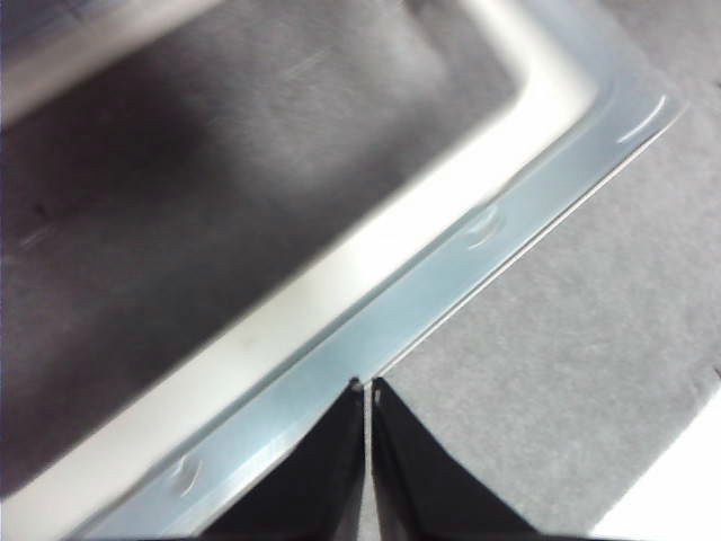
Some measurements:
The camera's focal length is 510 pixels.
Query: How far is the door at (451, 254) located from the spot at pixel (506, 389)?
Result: About 6.9 cm
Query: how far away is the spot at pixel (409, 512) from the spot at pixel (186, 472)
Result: About 15.2 cm
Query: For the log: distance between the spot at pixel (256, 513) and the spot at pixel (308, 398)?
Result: About 14.2 cm
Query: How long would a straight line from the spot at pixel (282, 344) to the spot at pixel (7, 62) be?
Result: About 14.9 cm
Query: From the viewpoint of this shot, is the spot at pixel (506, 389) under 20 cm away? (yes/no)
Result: No
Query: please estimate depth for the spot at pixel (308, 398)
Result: About 21.0 cm
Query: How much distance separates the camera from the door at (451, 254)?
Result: About 23.6 cm
